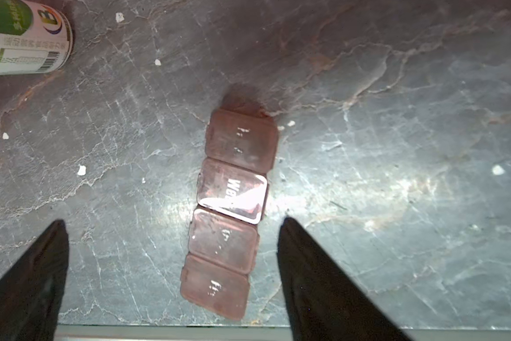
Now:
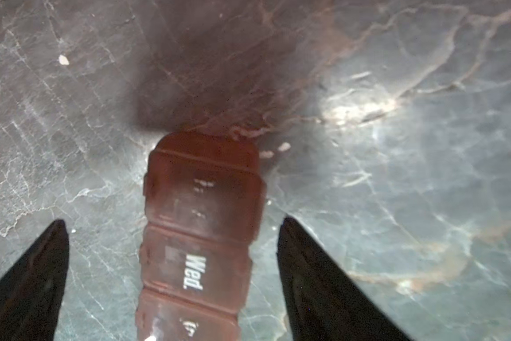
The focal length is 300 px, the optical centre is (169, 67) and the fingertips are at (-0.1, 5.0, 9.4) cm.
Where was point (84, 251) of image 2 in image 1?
[149, 197]
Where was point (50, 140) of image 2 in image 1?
[139, 114]
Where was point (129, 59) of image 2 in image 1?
[199, 64]
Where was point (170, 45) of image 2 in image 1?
[225, 56]
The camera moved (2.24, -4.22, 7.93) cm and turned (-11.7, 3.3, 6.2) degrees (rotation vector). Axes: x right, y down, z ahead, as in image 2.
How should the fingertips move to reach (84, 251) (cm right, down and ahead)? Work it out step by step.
In image 1: (149, 197)
Lens distortion: small
With the camera's turn undone = (149, 197) rotated by (11.7, -3.3, -6.2) degrees = (144, 132)
Parallax in y = 132 - 251 = -119 px
Pixels from centre = 132 - 67 = 65 px
Depth = (focal length * move down - pixels from centre * move ahead) / parallax = (300 * (-4.22) - 65 * 7.93) / (-119) = (-1266 - 515.45) / (-119) = -1781.45 / (-119) = 15.0 cm
Right of the camera: about -4.3 cm
Down from the camera: about 8.6 cm
From the fingertips = (right, down, depth) - fingertips = (-4.3, 8.6, 15.0) - (-0.1, 5.0, 9.4) = (-4.2, 3.6, 5.6) cm
Would closing now pinch that exact spot? no
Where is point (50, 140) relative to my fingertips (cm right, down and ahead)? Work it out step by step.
In image 1: (139, 114)
Lens distortion: small
With the camera's turn undone = (139, 114) rotated by (11.7, -3.3, -6.2) degrees = (124, 56)
Parallax in y = 56 - 140 = -84 px
Pixels from centre = 56 - 67 = -11 px
Depth = (focal length * move down - pixels from centre * move ahead) / parallax = (300 * (-4.22) - (-11) * 7.93) / (-84) = (-1266 - (-87.23)) / (-84) = -1178.77 / (-84) = 14.0 cm
Right of the camera: about -5.6 cm
Down from the camera: about 3.2 cm
From the fingertips = (right, down, depth) - fingertips = (-5.6, 3.2, 14.0) - (-0.1, 5.0, 9.4) = (-5.5, -1.8, 4.6) cm
Would closing now pinch that exact spot? no
